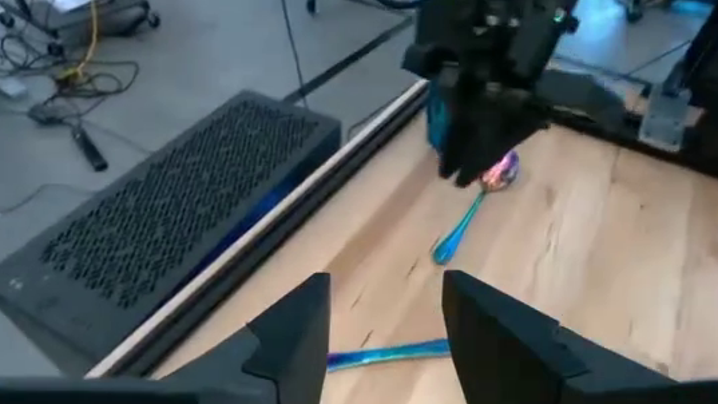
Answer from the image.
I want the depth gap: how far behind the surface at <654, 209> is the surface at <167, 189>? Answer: 195 mm
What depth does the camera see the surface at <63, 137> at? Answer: 1726 mm
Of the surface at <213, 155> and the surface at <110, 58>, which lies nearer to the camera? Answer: the surface at <213, 155>
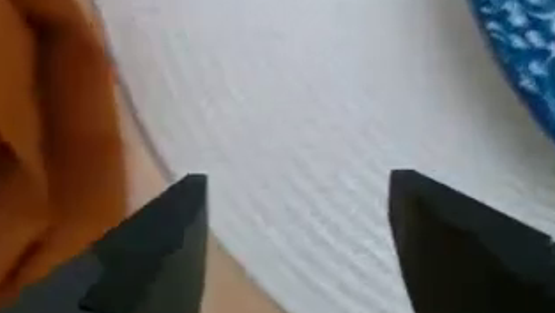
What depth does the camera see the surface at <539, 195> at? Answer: 190 mm
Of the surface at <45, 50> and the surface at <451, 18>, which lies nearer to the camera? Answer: the surface at <45, 50>
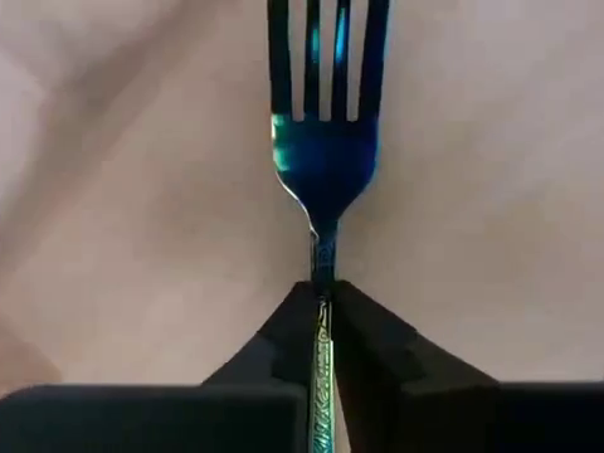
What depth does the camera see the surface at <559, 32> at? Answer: 95 mm
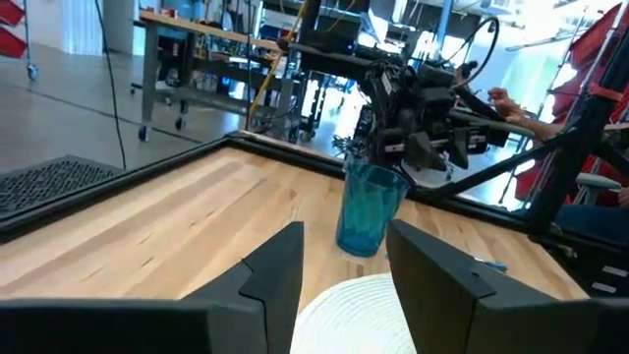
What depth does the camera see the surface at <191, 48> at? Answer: 3027 mm
